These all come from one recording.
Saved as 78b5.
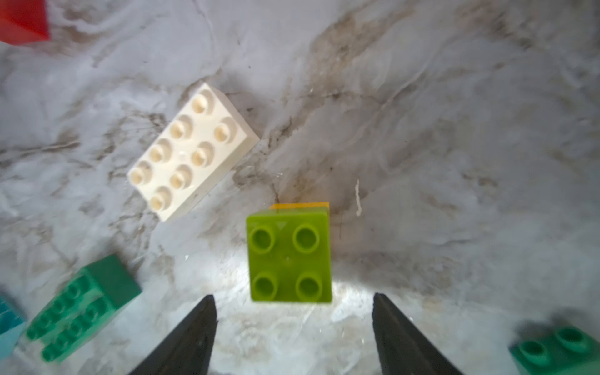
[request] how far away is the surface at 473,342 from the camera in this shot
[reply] 11.1cm
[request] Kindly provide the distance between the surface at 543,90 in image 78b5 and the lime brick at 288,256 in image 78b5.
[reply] 13.1cm
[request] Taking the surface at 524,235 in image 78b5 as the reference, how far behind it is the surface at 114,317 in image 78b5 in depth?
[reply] 3.7cm
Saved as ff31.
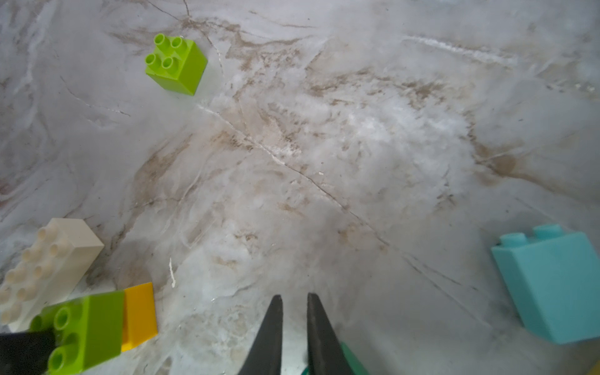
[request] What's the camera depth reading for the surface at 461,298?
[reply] 11.3cm
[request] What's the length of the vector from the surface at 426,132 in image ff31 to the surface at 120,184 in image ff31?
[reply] 22.6cm
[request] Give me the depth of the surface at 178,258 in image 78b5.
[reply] 13.4cm
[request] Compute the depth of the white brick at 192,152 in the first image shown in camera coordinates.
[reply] 10.1cm
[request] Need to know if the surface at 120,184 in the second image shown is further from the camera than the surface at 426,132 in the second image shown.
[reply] yes
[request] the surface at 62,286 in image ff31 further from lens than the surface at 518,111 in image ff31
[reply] yes
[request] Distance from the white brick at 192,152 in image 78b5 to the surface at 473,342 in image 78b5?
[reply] 17.0cm
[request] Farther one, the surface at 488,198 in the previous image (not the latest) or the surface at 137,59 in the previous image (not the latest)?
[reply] the surface at 137,59 in the previous image (not the latest)
